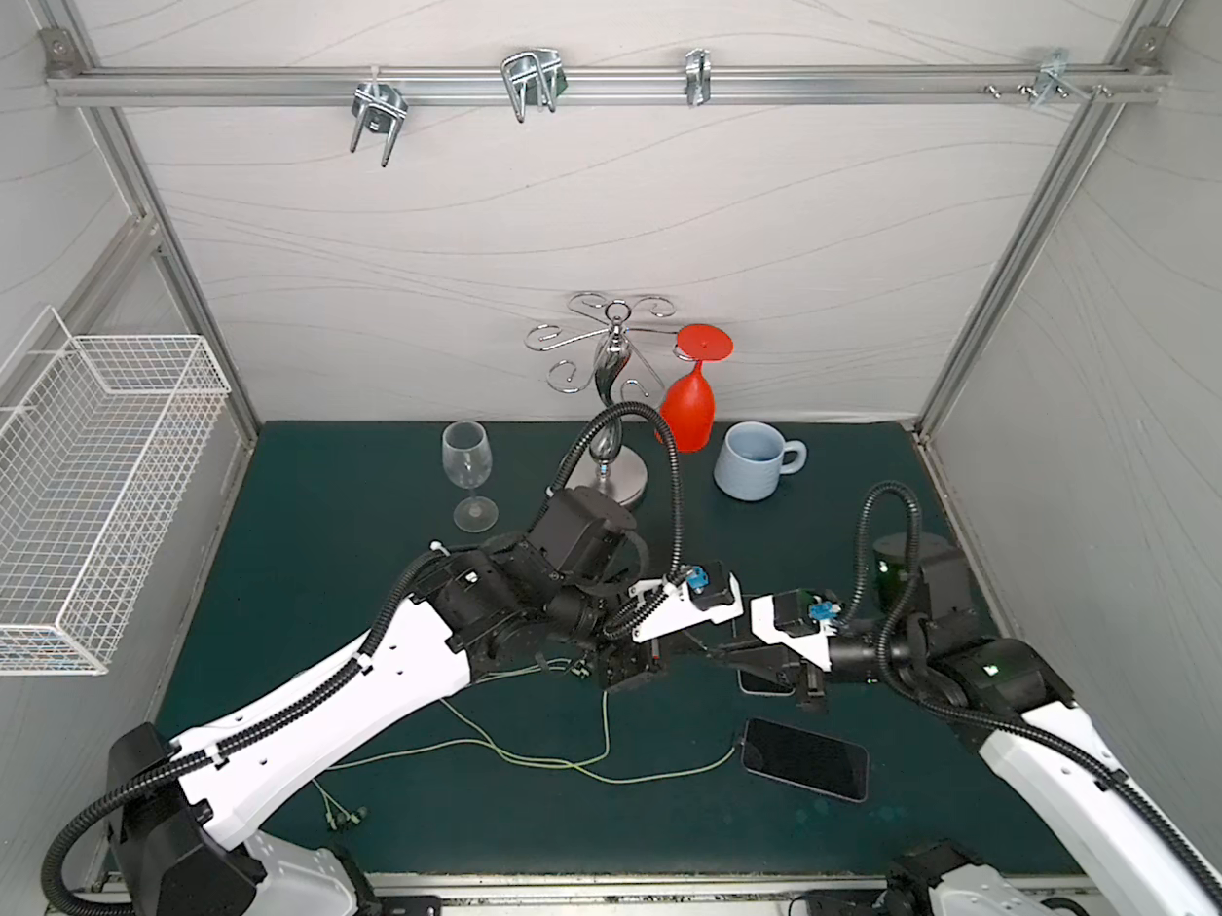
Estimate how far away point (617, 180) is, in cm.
92.2
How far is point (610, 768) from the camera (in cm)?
86.4
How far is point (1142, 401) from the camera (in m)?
0.824
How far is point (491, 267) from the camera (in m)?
1.040
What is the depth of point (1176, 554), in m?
0.777
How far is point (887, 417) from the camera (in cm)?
125.3
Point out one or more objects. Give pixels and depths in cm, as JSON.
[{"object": "black phone purple frame", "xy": [763, 751], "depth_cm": 88.2}, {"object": "metal hook", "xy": [377, 106], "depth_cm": 81.4}, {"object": "white wire basket", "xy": [34, 538], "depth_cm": 69.7}, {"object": "metal hook small", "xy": [697, 80], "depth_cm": 79.9}, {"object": "clear wine glass", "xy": [465, 447], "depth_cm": 99.0}, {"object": "aluminium top rail", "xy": [74, 85], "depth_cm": 78.9}]
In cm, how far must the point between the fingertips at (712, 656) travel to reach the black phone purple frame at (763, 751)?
27.5
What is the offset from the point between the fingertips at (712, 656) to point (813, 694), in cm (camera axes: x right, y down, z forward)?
7.1, 1.5, -7.5
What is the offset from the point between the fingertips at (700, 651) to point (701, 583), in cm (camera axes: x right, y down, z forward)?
-2.1, -7.9, -11.3
